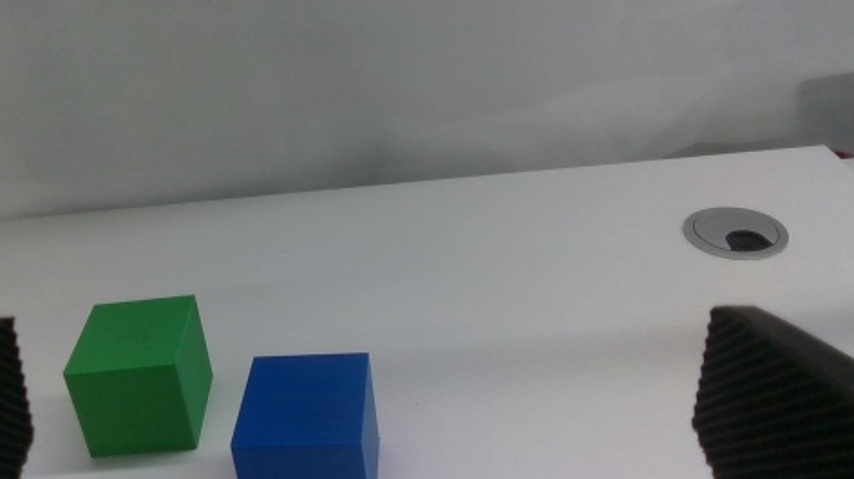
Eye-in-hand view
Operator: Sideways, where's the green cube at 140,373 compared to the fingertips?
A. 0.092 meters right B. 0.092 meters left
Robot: B.
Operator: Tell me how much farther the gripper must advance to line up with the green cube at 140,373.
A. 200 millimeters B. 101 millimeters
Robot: A.
